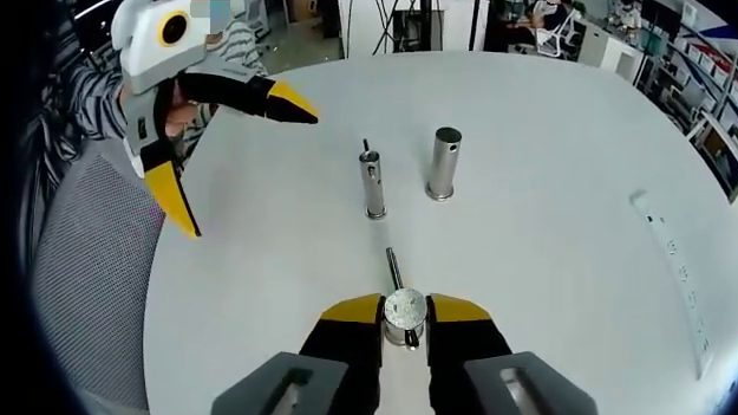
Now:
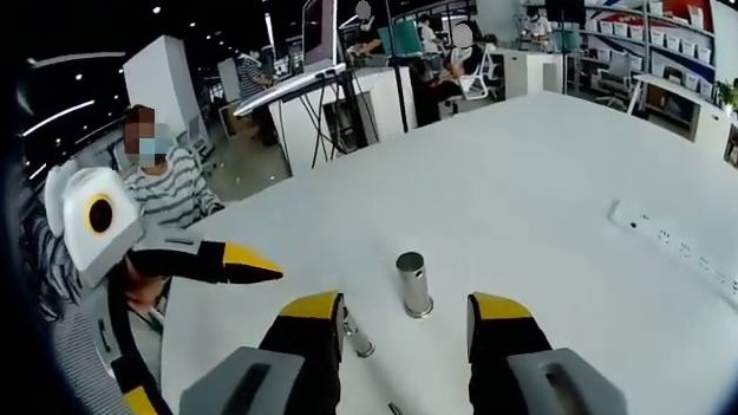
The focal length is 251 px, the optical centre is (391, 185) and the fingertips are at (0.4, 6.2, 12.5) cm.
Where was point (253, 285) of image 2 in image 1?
[286, 125]
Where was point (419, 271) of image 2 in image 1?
[454, 145]
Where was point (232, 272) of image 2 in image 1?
[272, 106]
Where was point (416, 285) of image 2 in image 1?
[447, 161]
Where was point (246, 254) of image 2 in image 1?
[291, 92]
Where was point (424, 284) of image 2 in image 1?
[453, 163]
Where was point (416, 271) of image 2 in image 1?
[452, 144]
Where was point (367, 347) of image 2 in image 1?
[380, 210]
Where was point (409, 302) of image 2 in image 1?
[432, 183]
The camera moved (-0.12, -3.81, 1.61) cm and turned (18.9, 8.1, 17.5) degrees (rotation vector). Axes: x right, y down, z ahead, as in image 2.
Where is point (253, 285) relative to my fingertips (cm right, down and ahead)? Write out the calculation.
Same point in image 1: (286, 125)
Lens distortion: too large to triangulate
Depth by eye: about 24.4 cm
Right of the camera: about -16.2 cm
Down from the camera: about 11.7 cm
Offset = (right, down, depth) - fingertips = (-16.2, 11.7, 24.4) - (0.4, 6.2, 12.5) = (-16.6, 5.5, 11.9) cm
If I closed now, would that point be between the fingertips? no
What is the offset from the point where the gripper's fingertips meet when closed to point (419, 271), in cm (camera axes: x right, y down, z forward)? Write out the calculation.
Same point in image 1: (454, 145)
Lens distortion: too large to triangulate
Depth by eye: about 16.3 cm
Right of the camera: about 1.9 cm
Down from the camera: about 5.8 cm
Offset = (right, down, depth) - fingertips = (1.9, 5.8, 16.3) - (0.4, 6.2, 12.5) = (1.5, -0.4, 3.8) cm
If I closed now, would that point be between the fingertips? no
